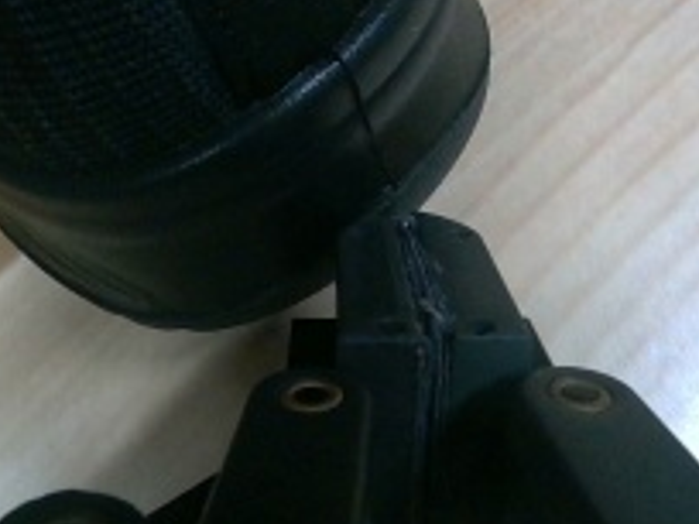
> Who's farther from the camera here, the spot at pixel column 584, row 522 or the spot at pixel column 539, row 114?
The spot at pixel column 539, row 114
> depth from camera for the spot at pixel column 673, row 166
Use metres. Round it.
0.14 meters
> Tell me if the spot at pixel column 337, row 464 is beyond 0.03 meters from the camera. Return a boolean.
True
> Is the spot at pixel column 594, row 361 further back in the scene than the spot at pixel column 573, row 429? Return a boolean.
True
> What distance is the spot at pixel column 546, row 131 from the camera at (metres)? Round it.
0.14 meters
